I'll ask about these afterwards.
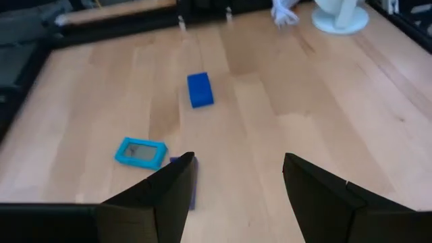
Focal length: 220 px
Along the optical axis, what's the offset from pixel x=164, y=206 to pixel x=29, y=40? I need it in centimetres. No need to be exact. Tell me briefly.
By about 43 cm.
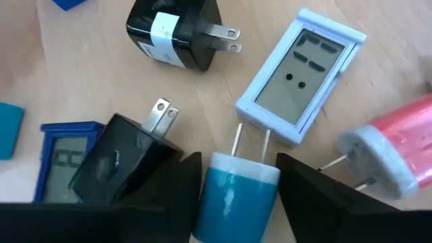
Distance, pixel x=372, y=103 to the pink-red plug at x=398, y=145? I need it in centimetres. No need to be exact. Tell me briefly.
I'd say 4 cm.
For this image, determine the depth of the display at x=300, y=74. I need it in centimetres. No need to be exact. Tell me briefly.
Close to 10 cm.
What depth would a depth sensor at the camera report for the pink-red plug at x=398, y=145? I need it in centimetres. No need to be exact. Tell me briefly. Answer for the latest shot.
The pink-red plug at x=398, y=145 sits about 7 cm away.
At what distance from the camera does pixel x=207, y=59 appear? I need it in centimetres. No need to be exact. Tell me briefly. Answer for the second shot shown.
It's 12 cm away.
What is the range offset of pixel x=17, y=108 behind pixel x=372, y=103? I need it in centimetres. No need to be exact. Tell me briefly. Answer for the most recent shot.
Depth difference is 3 cm.
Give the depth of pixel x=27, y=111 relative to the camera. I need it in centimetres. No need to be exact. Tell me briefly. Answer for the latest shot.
The depth is 14 cm.
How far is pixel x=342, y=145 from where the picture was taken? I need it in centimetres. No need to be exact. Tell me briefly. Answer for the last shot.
That's 9 cm.
